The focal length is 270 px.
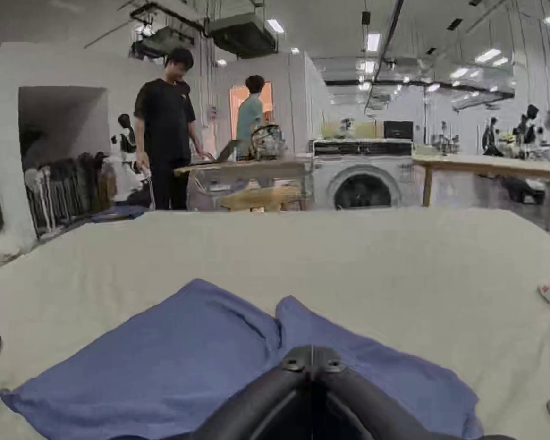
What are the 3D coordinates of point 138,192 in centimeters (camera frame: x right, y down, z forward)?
(-204.7, -41.9, 371.4)

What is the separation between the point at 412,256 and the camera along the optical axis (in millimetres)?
615

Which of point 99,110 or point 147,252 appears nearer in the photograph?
point 147,252

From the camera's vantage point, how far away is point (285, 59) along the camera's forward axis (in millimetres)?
5914

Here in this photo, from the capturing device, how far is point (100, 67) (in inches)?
156.51

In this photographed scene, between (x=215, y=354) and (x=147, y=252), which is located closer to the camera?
(x=215, y=354)

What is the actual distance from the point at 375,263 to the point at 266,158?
1.367 metres

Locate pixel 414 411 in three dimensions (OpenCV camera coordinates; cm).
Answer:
(15.1, 21.9, 22.4)

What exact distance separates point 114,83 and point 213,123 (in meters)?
2.738

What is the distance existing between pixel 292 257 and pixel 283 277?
106 millimetres

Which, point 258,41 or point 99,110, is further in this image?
point 258,41

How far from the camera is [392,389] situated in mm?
266

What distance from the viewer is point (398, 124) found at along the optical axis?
724.7 centimetres

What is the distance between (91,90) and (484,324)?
6.036 meters

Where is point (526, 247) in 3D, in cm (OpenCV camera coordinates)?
(73.2, 7.3, 54.7)

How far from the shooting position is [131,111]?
16.217 feet

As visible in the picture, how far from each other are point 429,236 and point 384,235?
0.143 m

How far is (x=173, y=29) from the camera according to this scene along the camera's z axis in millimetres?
4647

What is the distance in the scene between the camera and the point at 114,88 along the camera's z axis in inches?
173.99

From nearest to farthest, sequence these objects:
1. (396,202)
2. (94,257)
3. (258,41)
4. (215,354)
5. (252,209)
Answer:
(215,354)
(94,257)
(396,202)
(252,209)
(258,41)

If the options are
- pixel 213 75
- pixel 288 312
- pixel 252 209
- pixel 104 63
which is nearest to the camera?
pixel 288 312

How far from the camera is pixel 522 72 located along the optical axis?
12.404 ft

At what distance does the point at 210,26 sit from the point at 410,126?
618.1 cm
